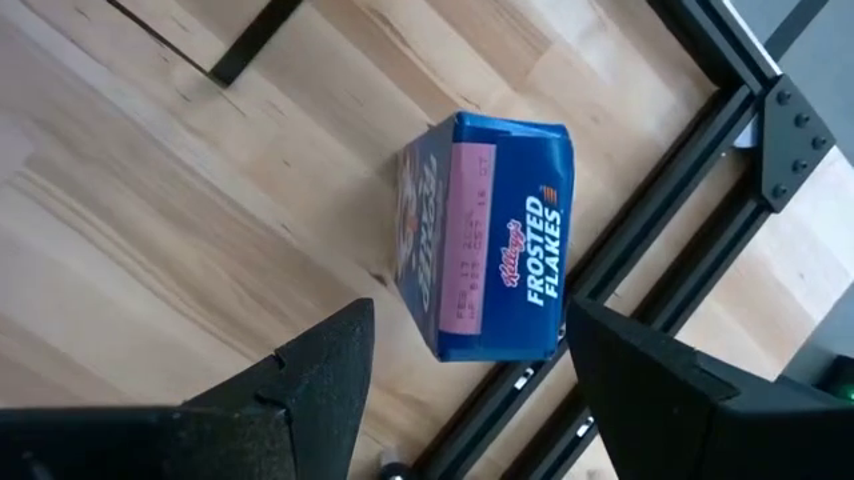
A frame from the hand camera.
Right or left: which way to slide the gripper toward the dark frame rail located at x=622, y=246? right
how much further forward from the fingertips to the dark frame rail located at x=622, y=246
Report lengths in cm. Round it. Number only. 14
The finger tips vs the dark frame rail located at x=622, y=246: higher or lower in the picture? lower
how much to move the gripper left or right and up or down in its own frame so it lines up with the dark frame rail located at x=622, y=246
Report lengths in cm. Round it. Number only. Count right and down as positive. [10, 4]
